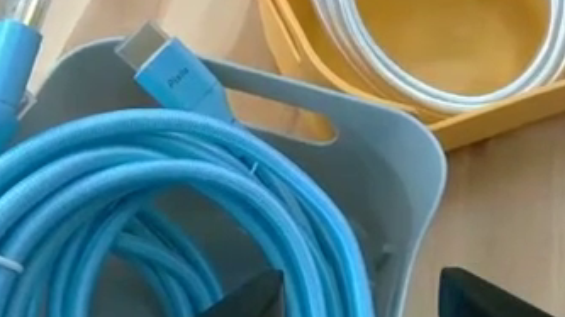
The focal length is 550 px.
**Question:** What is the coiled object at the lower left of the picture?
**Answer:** A light blue cable

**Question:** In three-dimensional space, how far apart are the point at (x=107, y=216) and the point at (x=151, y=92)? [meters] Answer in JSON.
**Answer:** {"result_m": 0.050}

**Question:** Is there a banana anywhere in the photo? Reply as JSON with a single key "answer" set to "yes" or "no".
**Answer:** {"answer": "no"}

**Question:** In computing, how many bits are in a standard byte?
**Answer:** Eight bits

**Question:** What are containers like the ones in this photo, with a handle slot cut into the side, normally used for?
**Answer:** They are used for storing, organizing and carrying items.

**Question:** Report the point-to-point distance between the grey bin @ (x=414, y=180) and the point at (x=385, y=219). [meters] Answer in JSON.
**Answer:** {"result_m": 0.025}

